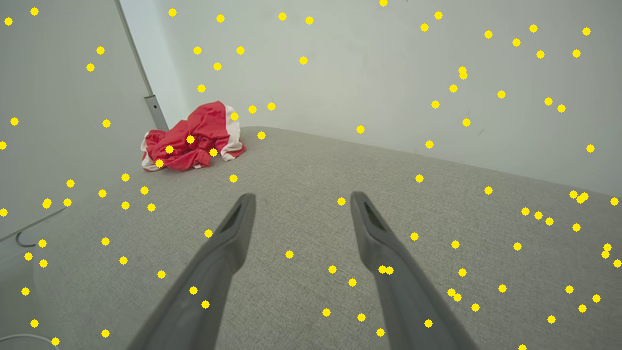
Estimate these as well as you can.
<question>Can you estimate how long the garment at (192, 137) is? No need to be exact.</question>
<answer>180 millimeters, roughly.</answer>
